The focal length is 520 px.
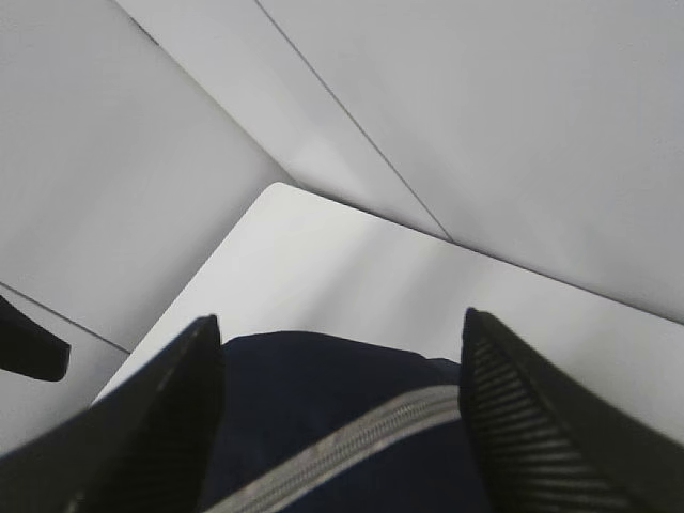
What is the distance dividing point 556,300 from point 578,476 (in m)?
0.335

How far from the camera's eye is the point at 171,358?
9.5 centimetres

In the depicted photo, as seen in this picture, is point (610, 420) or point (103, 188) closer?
point (610, 420)

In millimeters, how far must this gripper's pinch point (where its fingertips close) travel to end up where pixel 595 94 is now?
149

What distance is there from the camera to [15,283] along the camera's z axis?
713 mm

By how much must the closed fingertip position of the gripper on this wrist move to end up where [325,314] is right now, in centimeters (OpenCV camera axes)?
(-1.9, 5.6, 42.5)

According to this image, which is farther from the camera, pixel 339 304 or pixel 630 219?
pixel 339 304

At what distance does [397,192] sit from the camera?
19.17 inches

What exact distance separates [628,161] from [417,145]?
0.524 feet

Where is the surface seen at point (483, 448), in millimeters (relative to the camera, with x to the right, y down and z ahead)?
(28, 42, 105)

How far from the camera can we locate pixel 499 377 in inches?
3.75

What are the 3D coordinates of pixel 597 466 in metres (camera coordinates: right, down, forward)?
(0.031, 0.028, 0.064)

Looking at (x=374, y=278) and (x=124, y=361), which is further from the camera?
(x=124, y=361)

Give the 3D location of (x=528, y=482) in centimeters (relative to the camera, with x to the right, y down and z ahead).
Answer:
(2.9, 3.9, 8.4)

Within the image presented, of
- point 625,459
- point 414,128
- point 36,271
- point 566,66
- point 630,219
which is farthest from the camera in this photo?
point 36,271

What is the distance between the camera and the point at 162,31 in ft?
2.049

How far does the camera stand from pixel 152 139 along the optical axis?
0.749 metres

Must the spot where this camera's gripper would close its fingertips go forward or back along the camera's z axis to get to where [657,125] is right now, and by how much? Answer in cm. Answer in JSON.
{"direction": "forward", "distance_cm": 7.2}

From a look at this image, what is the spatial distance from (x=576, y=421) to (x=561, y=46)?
0.159 meters

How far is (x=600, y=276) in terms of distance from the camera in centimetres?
33.4

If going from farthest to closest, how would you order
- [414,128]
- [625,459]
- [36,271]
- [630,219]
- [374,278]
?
1. [36,271]
2. [374,278]
3. [414,128]
4. [630,219]
5. [625,459]

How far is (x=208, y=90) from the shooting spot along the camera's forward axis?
2.405 feet

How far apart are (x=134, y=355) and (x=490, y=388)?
0.796 meters

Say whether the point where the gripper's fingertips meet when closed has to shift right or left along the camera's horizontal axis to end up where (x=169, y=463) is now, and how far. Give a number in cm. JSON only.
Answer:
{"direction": "left", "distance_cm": 2.8}

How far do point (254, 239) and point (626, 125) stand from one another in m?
0.610

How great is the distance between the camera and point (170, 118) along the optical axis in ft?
2.465

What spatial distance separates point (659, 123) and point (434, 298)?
285 millimetres
